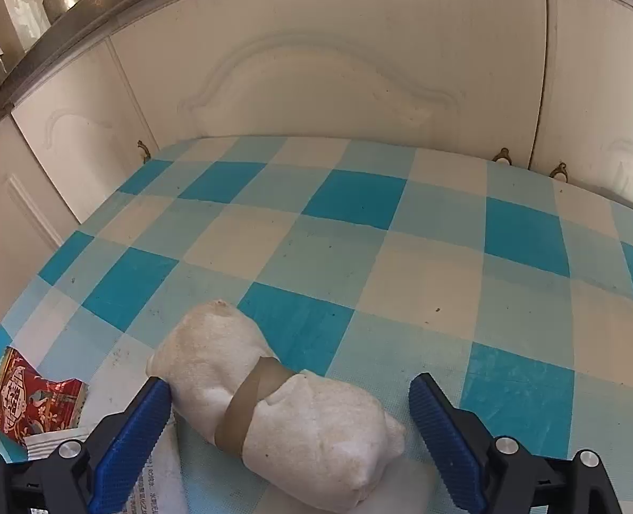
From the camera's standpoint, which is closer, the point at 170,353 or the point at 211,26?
the point at 170,353

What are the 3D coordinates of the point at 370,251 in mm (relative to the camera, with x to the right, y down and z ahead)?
(28, -3, 173)

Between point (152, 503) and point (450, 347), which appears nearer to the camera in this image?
point (152, 503)

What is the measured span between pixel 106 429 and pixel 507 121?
289mm

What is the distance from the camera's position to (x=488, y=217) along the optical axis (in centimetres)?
18.1

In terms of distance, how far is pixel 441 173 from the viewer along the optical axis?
0.217 meters

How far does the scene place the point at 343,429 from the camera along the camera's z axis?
3.15 inches

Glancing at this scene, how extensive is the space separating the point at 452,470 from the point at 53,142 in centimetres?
68.2

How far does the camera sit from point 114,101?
321mm

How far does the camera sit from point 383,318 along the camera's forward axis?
0.467 feet

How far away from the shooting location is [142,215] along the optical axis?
0.237m

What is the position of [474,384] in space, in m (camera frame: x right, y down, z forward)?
(0.065, 0.049, 0.114)

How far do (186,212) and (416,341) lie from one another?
0.593 ft

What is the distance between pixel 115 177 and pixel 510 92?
526 mm

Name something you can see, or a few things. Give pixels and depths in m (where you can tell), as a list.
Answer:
- white cloth roll (291, 418): 0.084 m
- tan band (249, 402)

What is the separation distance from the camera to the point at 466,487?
0.059m

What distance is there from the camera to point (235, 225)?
0.673ft

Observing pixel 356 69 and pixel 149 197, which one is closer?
pixel 356 69
